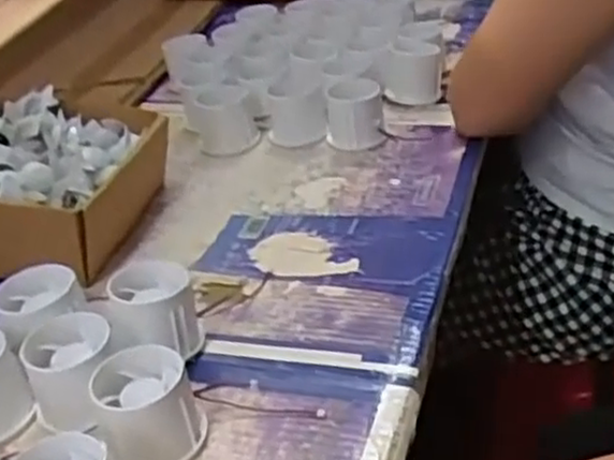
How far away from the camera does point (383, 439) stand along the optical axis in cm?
44.6

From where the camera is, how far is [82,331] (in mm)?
493

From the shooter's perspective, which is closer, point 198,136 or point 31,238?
point 31,238

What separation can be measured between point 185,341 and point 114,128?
27.6cm

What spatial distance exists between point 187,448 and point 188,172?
355 mm

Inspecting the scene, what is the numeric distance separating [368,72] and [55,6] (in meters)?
0.716

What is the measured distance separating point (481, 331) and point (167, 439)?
44.7 centimetres

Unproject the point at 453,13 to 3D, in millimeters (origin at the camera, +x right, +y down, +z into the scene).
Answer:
(191, -282, 1028)

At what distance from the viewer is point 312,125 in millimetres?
787

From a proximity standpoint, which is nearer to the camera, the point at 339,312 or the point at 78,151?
the point at 339,312

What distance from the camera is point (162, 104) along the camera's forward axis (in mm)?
892

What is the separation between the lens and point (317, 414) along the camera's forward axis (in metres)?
0.466

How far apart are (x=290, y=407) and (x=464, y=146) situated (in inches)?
13.38

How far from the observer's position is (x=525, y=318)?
2.594ft

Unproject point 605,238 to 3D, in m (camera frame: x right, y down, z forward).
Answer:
(0.292, 0.009, 0.765)

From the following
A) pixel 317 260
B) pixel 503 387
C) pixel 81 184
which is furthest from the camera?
pixel 503 387

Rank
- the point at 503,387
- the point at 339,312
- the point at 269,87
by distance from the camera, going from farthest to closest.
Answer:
1. the point at 503,387
2. the point at 269,87
3. the point at 339,312

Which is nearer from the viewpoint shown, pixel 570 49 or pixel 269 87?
pixel 570 49

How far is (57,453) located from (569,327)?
0.526 metres

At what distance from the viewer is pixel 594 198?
2.498 feet

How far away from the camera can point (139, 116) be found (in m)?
0.711

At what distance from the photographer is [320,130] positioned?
791 millimetres

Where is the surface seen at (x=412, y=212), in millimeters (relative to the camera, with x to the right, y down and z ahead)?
(85, -14, 640)
